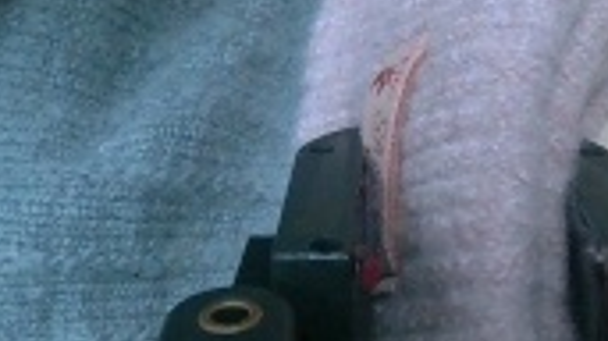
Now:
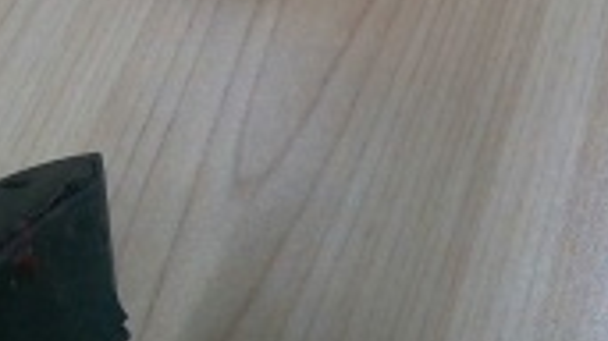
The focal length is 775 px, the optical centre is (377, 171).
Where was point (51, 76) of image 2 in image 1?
out of view
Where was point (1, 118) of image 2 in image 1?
out of view
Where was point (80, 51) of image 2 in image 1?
out of view
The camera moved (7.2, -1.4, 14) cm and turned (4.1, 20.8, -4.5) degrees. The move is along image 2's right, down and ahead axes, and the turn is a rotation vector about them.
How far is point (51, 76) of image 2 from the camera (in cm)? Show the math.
Same point in image 1: out of view, so can't triangulate
Estimated depth ≈ 13.0 cm
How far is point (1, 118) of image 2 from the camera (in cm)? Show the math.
Same point in image 1: out of view, so can't triangulate
Estimated depth ≈ 12.7 cm
